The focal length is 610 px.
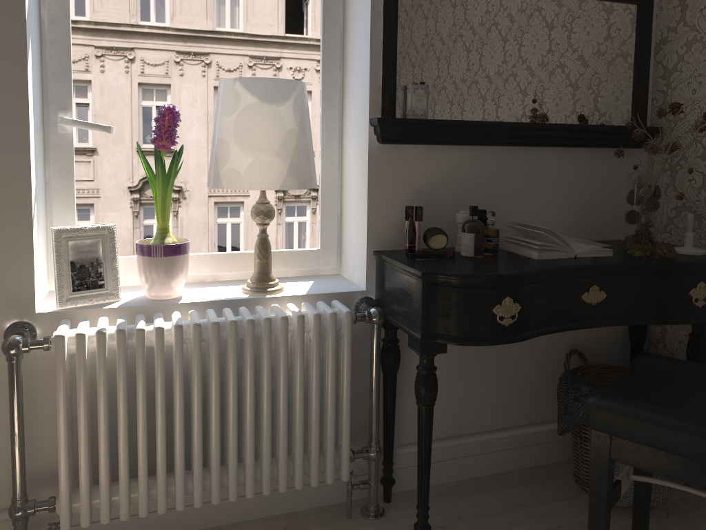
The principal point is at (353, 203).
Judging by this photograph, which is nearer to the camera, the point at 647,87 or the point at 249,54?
the point at 249,54

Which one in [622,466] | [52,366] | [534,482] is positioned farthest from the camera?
[534,482]

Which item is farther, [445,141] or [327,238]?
[327,238]

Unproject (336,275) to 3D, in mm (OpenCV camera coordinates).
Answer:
(-61, 256, 2183)

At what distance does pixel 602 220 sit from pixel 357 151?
0.97m

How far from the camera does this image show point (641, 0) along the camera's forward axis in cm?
220

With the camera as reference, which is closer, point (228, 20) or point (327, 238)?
point (228, 20)

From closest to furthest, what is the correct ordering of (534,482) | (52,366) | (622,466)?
(52,366) < (622,466) < (534,482)

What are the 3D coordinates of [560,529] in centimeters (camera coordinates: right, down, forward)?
(63, 99, 185)

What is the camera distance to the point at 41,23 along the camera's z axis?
5.95ft

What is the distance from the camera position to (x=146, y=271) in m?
1.77

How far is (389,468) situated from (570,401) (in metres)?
0.63

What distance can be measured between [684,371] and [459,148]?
914 mm

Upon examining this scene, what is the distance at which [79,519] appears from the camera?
1.71 metres

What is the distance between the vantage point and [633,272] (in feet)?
5.99

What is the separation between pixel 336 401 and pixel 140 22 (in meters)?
1.32

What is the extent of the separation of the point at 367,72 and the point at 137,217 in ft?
2.83

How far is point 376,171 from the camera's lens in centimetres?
193

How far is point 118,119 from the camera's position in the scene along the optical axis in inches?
74.7

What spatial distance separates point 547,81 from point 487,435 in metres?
1.25

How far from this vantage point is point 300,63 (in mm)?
2073

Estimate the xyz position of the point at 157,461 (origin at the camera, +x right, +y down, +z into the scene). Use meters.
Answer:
(-0.52, 0.69, 1.62)

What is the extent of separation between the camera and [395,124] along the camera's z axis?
1.87m
